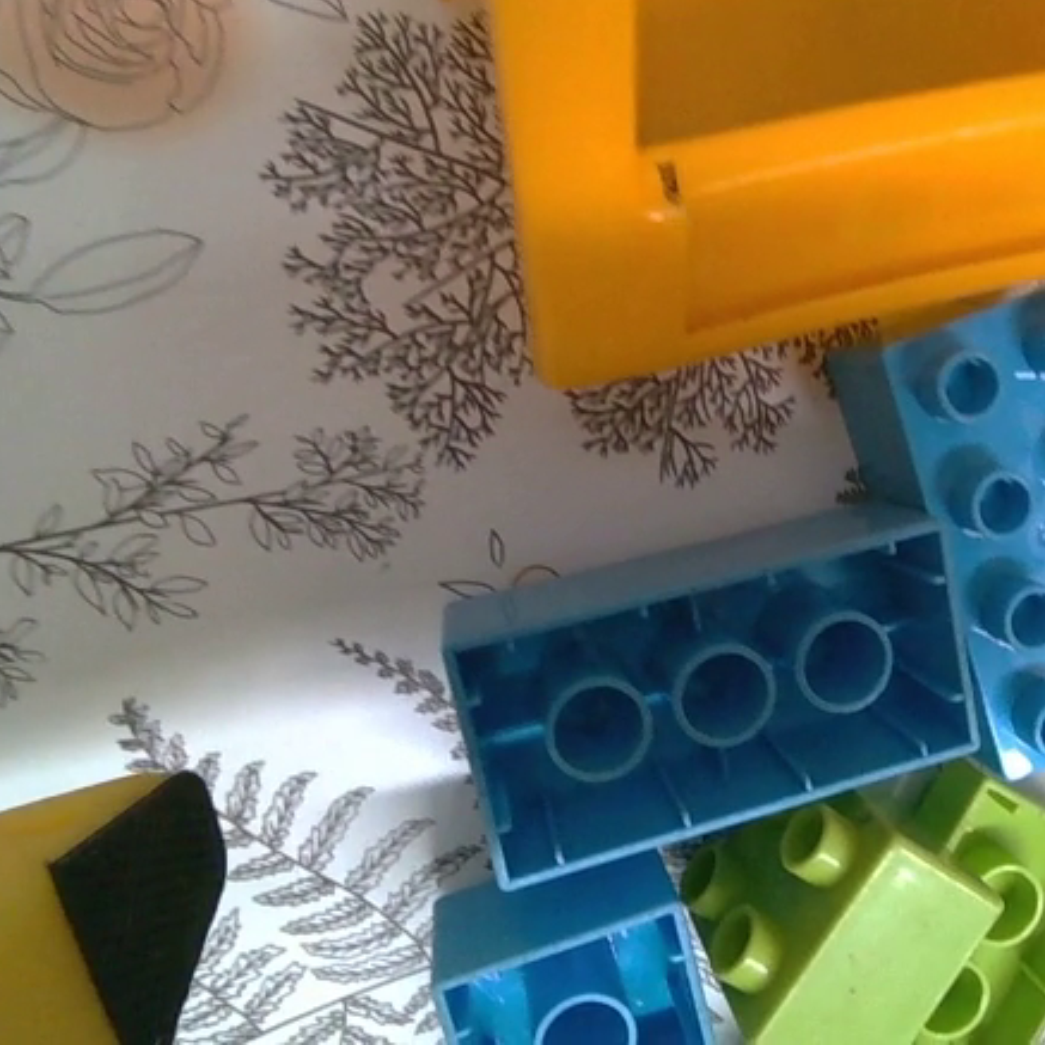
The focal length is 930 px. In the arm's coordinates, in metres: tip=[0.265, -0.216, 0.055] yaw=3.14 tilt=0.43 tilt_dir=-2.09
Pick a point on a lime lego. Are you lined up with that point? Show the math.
Lime lego: at (869, 914)
Going straight down, the gripper lands at: (617, 744)
Gap right in the image ≈ 0.029 m
Gap up in the image ≈ -0.020 m
Image right, in the arm's axes = (cos(yaw), sin(yaw)) = (cos(3.14), sin(3.14)) = (-1.000, 0.002)
Image up, in the arm's axes = (-sin(yaw), cos(yaw)) = (-0.002, -1.000)
Move = gap right × image right + gap up × image up = 0.029 × (-1.000, 0.002) + (-0.020) × (-0.002, -1.000) = (-0.029, 0.020) m
Goal = tip + move = (0.265, -0.216) + (-0.029, 0.020) = (0.236, -0.196) m
Length of the move = √((-0.029)² + 0.020²) = 0.035 m
Lined up (within 0.02 m)? 0.035 ≥ 0.02, so no
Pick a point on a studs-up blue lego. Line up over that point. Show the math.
Studs-up blue lego: at (1036, 520)
Going straight down, the gripper lands at: (617, 744)
Gap right in the image ≈ 0.058 m
Gap up in the image ≈ 0.025 m
Image right, in the arm's axes = (cos(yaw), sin(yaw)) = (cos(3.14), sin(3.14)) = (-1.000, 0.002)
Image up, in the arm's axes = (-sin(yaw), cos(yaw)) = (-0.002, -1.000)
Move = gap right × image right + gap up × image up = 0.058 × (-1.000, 0.002) + 0.025 × (-0.002, -1.000) = (-0.058, -0.025) m
Goal = tip + move = (0.265, -0.216) + (-0.058, -0.025) = (0.207, -0.241) m
Length of the move = √((-0.058)² + (-0.025)²) = 0.063 m
Lined up already (within 0.02 m)? 0.063 ≥ 0.02, so no
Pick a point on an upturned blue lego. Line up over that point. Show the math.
Upturned blue lego: at (713, 699)
Going straight down, the gripper lands at: (617, 744)
Gap right in the image ≈ 0.013 m
Gap up in the image ≈ 0.004 m
Image right, in the arm's axes = (cos(yaw), sin(yaw)) = (cos(3.14), sin(3.14)) = (-1.000, 0.002)
Image up, in the arm's axes = (-sin(yaw), cos(yaw)) = (-0.002, -1.000)
Move = gap right × image right + gap up × image up = 0.013 × (-1.000, 0.002) + 0.004 × (-0.002, -1.000) = (-0.013, -0.004) m
Goal = tip + move = (0.265, -0.216) + (-0.013, -0.004) = (0.252, -0.220) m
Length of the move = √((-0.013)² + (-0.004)²) = 0.014 m
Lined up already (within 0.02 m)? 0.014 < 0.02, so yes
